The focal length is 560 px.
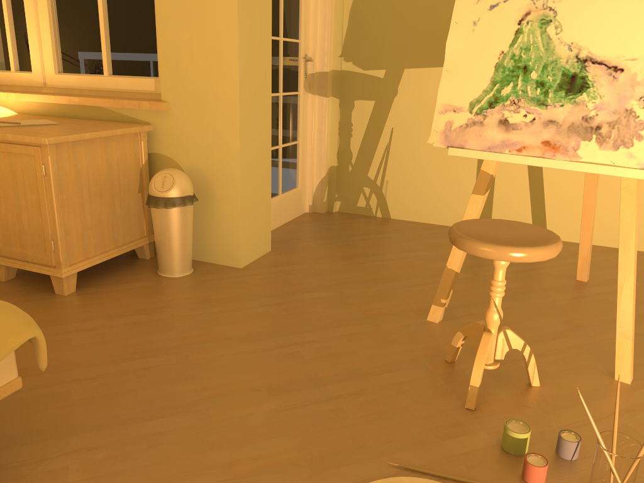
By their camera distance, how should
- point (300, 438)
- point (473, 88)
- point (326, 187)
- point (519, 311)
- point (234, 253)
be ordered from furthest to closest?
1. point (326, 187)
2. point (234, 253)
3. point (519, 311)
4. point (473, 88)
5. point (300, 438)

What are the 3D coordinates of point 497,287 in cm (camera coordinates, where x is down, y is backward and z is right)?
(15, -181, 57)

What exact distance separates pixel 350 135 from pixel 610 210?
1.77m

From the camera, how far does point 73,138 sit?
2.44 m

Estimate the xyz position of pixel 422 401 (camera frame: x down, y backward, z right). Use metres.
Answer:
(0.52, -1.83, 0.33)

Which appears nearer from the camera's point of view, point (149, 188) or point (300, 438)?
point (300, 438)

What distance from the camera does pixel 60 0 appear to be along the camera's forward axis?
10.3 feet

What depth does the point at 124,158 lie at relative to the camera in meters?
2.80

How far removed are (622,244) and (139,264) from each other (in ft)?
7.47

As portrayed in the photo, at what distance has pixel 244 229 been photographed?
2938mm

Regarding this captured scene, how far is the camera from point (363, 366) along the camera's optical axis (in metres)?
2.03

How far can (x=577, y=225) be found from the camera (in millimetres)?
3579

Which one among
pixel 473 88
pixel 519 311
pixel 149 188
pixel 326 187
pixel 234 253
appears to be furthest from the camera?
pixel 326 187

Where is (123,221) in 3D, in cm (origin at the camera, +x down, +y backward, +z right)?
(-10, -286, -102)

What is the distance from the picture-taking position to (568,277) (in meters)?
2.98

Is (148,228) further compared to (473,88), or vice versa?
(148,228)

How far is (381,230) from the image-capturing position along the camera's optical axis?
374 centimetres

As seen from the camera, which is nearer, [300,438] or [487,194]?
[300,438]

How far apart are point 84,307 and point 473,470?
1746mm

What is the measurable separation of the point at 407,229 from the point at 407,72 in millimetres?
1053

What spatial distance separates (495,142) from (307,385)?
3.81 feet

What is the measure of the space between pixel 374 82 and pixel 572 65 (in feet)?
6.50

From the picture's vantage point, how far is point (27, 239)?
254 cm
